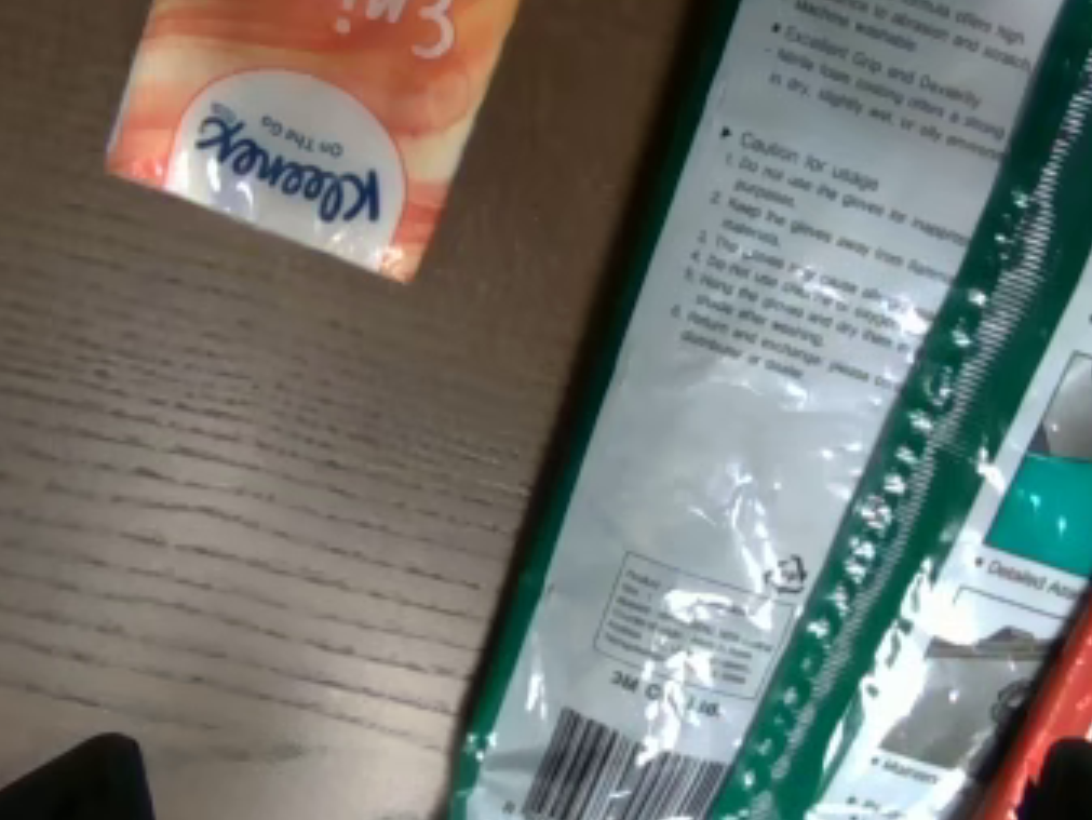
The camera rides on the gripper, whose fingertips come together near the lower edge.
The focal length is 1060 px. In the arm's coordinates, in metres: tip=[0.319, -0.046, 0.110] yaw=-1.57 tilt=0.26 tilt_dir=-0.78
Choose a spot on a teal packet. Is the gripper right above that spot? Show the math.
Teal packet: pixel (912, 341)
Spot straight below the gripper: (460, 431)
Error right in the image ≈ 0.077 m
Error up in the image ≈ 0.023 m
Image right, in the arm's axes = (cos(yaw), sin(yaw)) = (cos(-1.57), sin(-1.57)) = (0.001, -1.000)
Image up, in the arm's axes = (-sin(yaw), cos(yaw)) = (1.000, 0.001)
Move = error right × image right + error up × image up = 0.077 × (0.001, -1.000) + 0.023 × (1.000, 0.001) = (0.023, -0.077) m
Goal = tip + move = (0.319, -0.046) + (0.023, -0.077) = (0.342, -0.123) m
Length of the move = √(0.023² + (-0.077)²) = 0.080 m
Lined up (within 0.02 m)? 0.080 ≥ 0.02, so no
